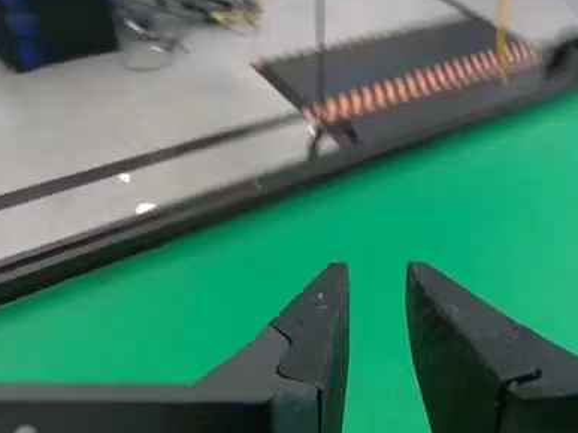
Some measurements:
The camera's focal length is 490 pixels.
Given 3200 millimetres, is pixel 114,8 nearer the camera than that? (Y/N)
Y
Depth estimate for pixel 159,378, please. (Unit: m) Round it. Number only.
0.29
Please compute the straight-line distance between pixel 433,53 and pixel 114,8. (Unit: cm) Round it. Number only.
154
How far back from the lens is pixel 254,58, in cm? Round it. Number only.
232
